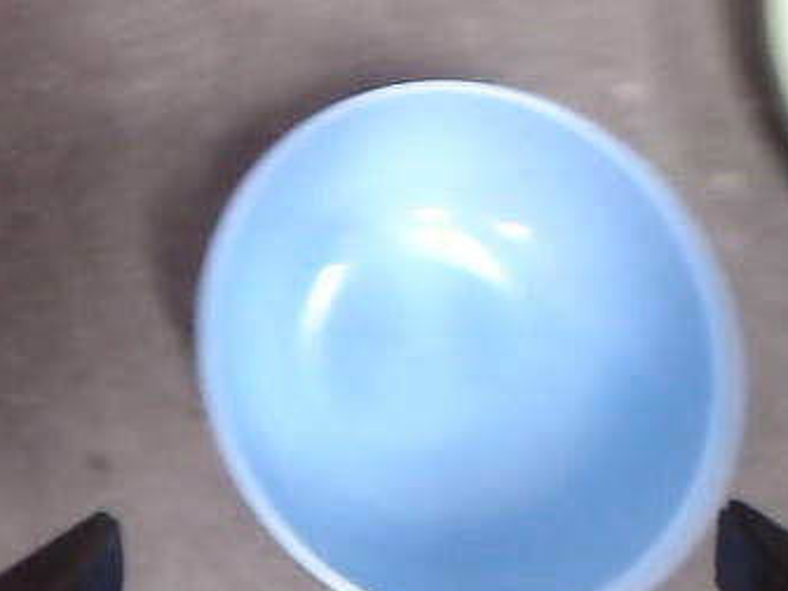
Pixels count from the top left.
How much approach distance remains between the fingertips and the bowl seen at (470, 376)?
(A) 11.1 cm
(B) 17.0 cm
=> B
Which way should the end effector shift to line up with the bowl seen at (470, 376), left or right?
(A) right
(B) left
=> A
